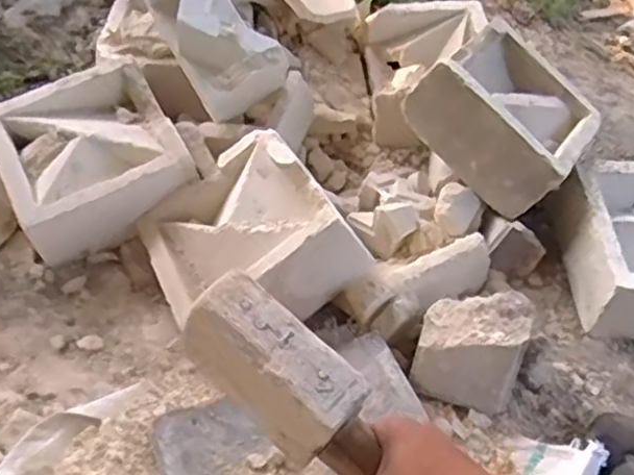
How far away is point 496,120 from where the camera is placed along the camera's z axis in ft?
2.69

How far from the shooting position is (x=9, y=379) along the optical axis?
0.77 metres

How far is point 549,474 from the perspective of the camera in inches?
28.03

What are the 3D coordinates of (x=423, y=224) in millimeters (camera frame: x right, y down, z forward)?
(127, -16, 856)

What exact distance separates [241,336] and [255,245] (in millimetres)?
273

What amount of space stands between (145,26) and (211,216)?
296 mm

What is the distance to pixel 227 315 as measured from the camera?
52.0cm

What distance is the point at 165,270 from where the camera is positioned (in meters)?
0.81

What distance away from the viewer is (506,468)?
724mm

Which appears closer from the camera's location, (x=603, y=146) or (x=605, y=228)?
(x=605, y=228)

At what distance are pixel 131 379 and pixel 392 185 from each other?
399 millimetres

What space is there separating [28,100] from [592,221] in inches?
27.30

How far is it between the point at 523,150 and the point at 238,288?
43.6 cm

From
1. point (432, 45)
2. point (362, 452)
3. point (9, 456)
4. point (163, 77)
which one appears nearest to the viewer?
point (362, 452)

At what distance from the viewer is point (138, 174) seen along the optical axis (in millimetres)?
841

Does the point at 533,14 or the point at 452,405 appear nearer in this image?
the point at 452,405

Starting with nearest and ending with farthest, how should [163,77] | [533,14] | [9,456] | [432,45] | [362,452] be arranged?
[362,452] < [9,456] < [163,77] < [432,45] < [533,14]

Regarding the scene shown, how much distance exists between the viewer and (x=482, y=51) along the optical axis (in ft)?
3.04

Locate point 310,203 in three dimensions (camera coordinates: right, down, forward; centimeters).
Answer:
(-0.7, -3.7, 79.7)

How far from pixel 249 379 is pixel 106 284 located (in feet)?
1.29

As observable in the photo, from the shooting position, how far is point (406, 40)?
110.4 centimetres

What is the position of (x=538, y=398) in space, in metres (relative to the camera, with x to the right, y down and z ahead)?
(0.244, 0.177, 0.783)

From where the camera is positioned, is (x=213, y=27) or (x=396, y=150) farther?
(x=396, y=150)
